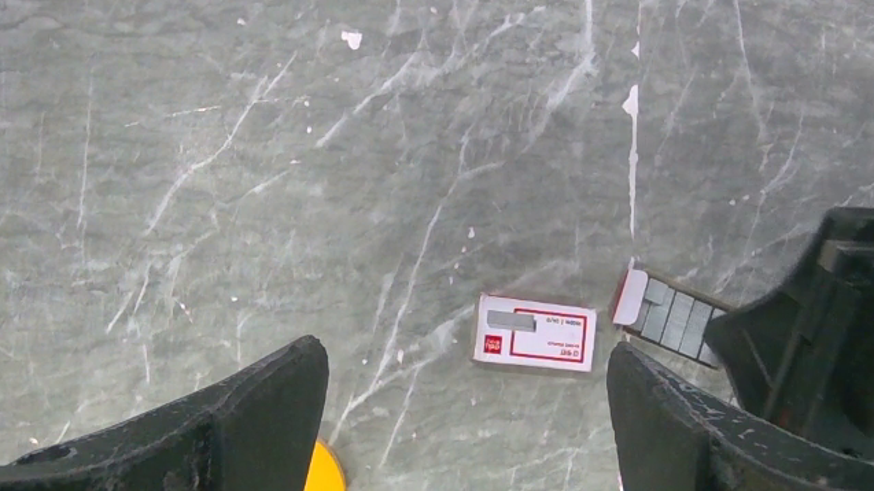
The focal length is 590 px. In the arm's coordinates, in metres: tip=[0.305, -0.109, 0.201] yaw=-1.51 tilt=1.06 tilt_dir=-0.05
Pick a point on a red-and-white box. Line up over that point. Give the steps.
Red-and-white box: pixel (537, 335)
Where the gripper would land: (413, 364)
Error right in the picture ≈ 0.068 m
Error up in the picture ≈ 0.017 m
Picture right, in the arm's axes = (cos(yaw), sin(yaw)) = (cos(-1.51), sin(-1.51)) = (0.061, -0.998)
Picture up, in the arm's axes = (-sin(yaw), cos(yaw)) = (0.998, 0.061)
Move = error right · picture right + error up · picture up = 0.068 · (0.061, -0.998) + 0.017 · (0.998, 0.061) = (0.021, -0.067) m
Goal = tip + move = (0.305, -0.109) + (0.021, -0.067) = (0.326, -0.176) m
Distance to move = √(0.021² + (-0.067)²) = 0.070 m
Lined up before moving (within 0.02 m)? 0.070 ≥ 0.02, so no
